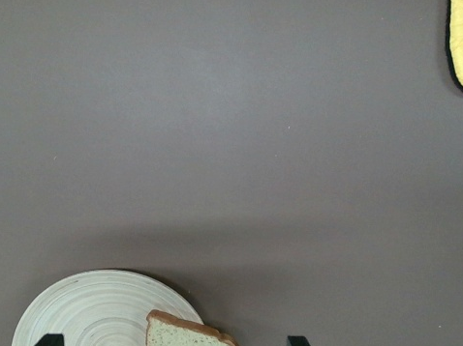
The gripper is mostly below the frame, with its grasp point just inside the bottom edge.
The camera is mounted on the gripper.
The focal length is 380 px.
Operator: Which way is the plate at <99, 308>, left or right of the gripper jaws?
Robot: Left!
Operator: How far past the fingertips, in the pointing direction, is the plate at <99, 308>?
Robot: Approx. 38.4cm.
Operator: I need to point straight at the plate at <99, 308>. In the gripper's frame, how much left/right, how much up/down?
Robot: 14.1cm to the left, 13.2cm down.
